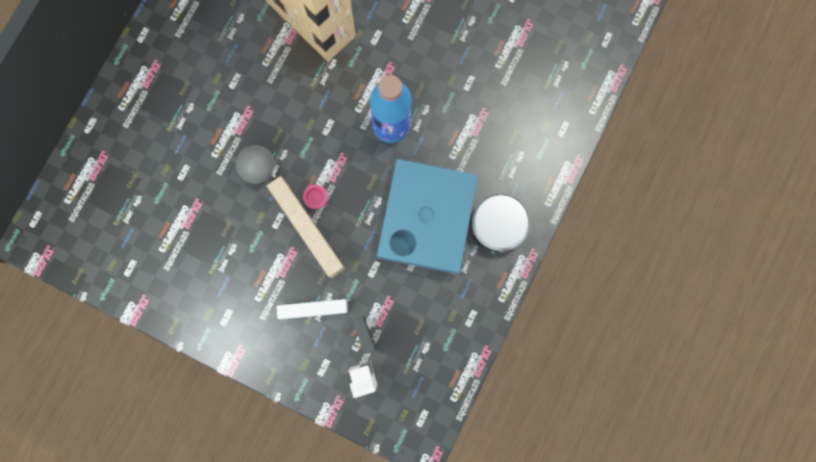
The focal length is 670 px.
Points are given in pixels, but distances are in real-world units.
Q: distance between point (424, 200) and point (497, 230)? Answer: 4.5 inches
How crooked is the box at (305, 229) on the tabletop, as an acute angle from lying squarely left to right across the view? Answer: 55 degrees
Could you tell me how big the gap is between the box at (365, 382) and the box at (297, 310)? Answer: 3.1 inches
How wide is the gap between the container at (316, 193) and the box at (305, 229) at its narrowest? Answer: 0.3 inches
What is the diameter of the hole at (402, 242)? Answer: 1.6 inches
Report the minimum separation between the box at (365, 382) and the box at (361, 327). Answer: 0.5 inches
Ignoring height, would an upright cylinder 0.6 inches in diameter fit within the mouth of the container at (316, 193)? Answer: Yes
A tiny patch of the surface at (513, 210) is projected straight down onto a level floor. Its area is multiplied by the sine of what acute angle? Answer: 90 degrees
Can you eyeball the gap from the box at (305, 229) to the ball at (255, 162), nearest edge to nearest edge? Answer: 0.5 inches
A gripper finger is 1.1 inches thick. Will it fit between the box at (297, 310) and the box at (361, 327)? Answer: No
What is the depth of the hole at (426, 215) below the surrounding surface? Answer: 0.2 inches
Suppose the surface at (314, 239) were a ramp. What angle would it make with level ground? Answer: 0 degrees
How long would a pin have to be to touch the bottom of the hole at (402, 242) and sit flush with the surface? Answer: 1.1 inches
